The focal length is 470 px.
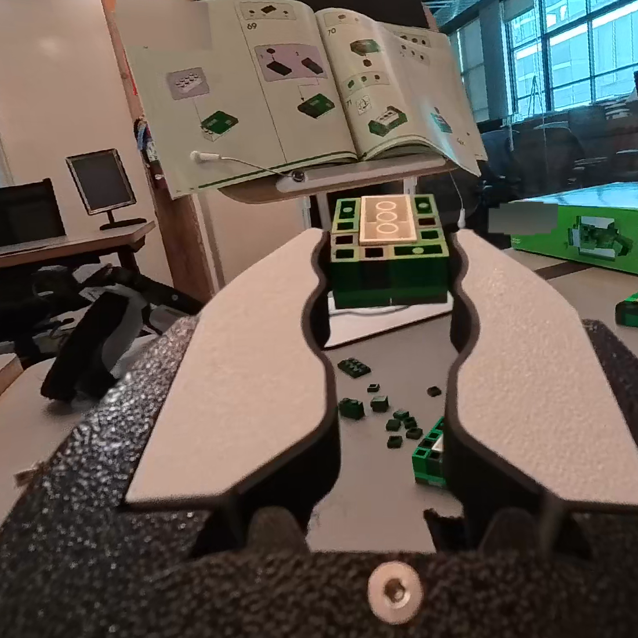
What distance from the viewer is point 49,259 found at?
5.267ft

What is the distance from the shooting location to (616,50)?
4.144 meters

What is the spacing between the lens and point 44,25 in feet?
10.569

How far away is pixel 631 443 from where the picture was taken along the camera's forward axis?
66mm

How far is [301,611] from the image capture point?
0.173 feet

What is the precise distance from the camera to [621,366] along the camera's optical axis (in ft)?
0.252

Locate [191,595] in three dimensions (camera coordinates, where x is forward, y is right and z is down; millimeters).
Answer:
(56, -13, 28)

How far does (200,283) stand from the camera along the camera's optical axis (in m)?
2.573

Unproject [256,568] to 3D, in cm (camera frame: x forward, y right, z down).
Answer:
(5.7, -0.6, 2.7)

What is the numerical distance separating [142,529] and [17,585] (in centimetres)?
1.3

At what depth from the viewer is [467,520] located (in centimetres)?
20.7

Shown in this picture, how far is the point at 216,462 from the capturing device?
72mm

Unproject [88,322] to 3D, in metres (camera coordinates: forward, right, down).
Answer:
(0.455, -0.197, -0.003)
